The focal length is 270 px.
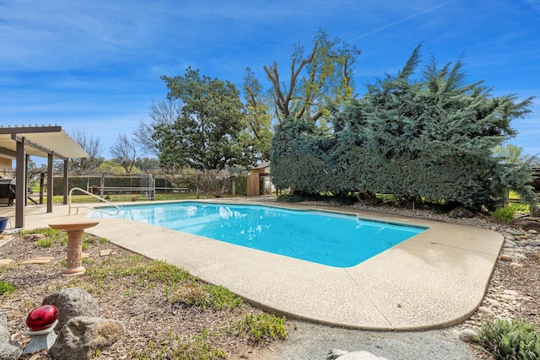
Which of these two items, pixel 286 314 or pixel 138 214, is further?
pixel 138 214

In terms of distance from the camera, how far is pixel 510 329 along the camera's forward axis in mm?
2109

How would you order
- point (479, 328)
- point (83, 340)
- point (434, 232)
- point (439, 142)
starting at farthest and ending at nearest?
1. point (439, 142)
2. point (434, 232)
3. point (479, 328)
4. point (83, 340)

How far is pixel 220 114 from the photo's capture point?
21703 mm

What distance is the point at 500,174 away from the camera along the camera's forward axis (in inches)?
319

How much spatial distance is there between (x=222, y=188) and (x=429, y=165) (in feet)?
40.1

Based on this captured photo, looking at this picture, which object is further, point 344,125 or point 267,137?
point 267,137

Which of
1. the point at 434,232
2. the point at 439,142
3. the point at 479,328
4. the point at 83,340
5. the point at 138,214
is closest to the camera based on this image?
the point at 83,340

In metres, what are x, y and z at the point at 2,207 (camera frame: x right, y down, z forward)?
(-10.98, 1.14, 11.05)

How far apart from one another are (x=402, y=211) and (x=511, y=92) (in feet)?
17.0

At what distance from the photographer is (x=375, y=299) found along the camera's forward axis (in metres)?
2.93

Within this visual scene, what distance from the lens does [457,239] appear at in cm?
596

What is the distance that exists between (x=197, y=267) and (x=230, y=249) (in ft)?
3.46

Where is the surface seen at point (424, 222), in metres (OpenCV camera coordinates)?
(4.86, 1.32, 8.45)

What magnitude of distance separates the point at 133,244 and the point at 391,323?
4892 mm

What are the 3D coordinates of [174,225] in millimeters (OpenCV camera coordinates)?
(-3290, 1565, 9258)

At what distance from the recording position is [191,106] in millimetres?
22125

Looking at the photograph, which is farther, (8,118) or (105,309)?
(8,118)

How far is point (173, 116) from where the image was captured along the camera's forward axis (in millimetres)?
28609

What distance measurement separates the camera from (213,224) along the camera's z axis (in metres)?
9.59

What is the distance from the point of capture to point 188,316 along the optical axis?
103 inches

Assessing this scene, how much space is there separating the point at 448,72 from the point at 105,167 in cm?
2998

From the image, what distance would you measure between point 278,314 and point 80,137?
35293 mm
